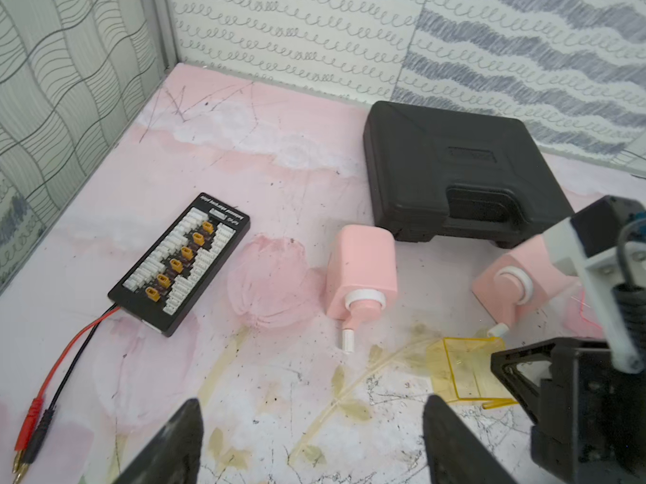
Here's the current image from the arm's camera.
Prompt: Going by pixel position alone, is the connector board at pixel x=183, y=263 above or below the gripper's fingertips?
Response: Above

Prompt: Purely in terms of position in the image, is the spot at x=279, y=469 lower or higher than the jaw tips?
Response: Lower

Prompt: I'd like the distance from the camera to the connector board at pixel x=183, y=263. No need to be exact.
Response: 324 millimeters

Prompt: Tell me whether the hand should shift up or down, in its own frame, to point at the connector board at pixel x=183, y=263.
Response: Down

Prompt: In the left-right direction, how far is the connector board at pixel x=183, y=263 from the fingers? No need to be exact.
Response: Left: 130 millimeters

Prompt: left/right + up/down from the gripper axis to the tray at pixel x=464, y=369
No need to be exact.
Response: Right: 152 millimeters; down: 171 millimeters

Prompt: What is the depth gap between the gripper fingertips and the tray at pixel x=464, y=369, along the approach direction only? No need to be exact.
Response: 168 millimeters

